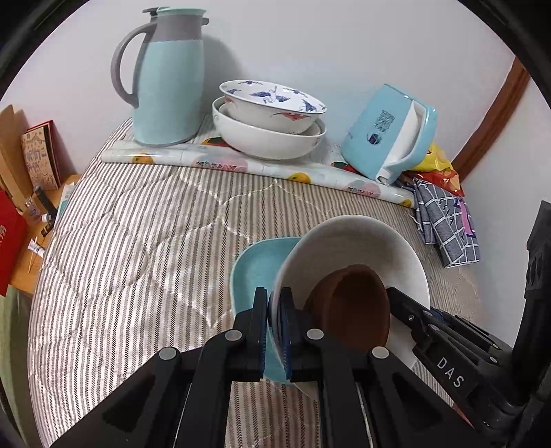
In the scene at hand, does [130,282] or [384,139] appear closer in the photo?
[130,282]

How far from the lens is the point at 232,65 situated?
0.994ft

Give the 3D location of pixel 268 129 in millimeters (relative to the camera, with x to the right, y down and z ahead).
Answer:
(-5, -154, 268)

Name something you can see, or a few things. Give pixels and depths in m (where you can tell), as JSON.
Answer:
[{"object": "light blue thermos jug", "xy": [169, 79], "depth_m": 0.210}, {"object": "blue kettle", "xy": [389, 134], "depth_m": 0.309}, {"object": "fruit-print mat", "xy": [241, 162], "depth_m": 0.293}, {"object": "blue-patterned bowl", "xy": [272, 103]}, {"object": "larger white bowl", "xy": [269, 138], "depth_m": 0.258}, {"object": "light blue plate", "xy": [258, 265], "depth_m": 0.213}]

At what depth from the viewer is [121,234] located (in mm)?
208

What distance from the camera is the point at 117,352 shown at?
0.144 m

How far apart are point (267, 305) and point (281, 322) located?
1.5 cm

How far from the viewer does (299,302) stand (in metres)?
0.133

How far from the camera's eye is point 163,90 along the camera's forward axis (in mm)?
220

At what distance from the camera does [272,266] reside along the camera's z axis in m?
0.219

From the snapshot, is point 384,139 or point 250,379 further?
point 384,139

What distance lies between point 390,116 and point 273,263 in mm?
335

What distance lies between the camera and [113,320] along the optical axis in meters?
0.158

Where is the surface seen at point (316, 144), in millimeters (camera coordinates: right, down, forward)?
(69, -147, 301)

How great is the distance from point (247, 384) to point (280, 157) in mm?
294

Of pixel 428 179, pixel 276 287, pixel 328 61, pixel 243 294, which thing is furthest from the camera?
pixel 428 179

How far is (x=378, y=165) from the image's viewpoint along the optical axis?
1.166 feet

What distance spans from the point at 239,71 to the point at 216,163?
0.224 metres
